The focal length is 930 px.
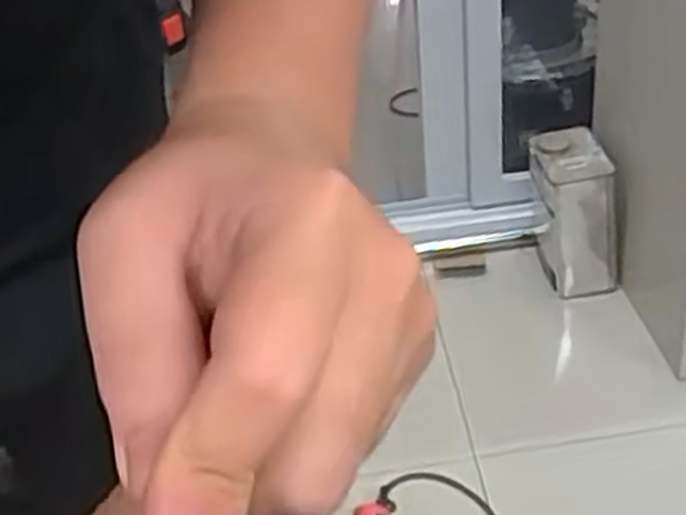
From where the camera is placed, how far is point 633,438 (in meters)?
1.407

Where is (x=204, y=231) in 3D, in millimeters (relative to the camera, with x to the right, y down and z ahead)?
(-33, -7, 227)

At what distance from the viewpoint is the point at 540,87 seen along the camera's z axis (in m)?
1.740

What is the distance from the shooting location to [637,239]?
1.420m

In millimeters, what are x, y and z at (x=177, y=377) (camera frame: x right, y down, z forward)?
(-37, 27, 215)

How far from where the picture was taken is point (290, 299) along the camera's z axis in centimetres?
19.6

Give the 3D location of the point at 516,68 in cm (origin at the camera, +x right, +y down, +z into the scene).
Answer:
(33.7, -36.7, 175.5)

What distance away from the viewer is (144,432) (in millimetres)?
212

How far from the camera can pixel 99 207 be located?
23.9 cm

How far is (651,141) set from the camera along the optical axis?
4.358 feet

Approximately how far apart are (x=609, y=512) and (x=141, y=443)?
4.213 ft

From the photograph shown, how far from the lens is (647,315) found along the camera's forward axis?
145.4 cm

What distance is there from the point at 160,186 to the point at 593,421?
4.345 ft

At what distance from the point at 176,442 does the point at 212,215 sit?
0.058 metres

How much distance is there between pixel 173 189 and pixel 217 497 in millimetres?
79

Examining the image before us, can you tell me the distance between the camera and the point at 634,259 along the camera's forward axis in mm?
1440
